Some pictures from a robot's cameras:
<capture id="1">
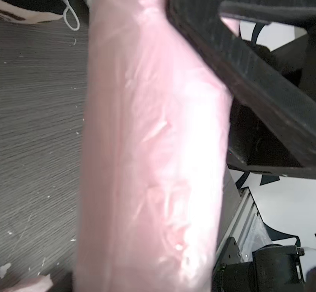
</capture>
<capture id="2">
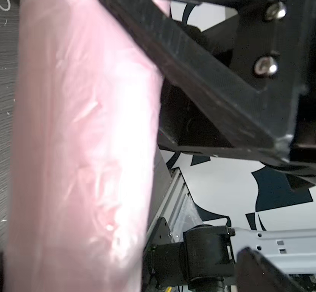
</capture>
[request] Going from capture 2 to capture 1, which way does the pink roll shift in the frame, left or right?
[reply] right
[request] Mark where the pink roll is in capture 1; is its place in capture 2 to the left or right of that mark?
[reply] left
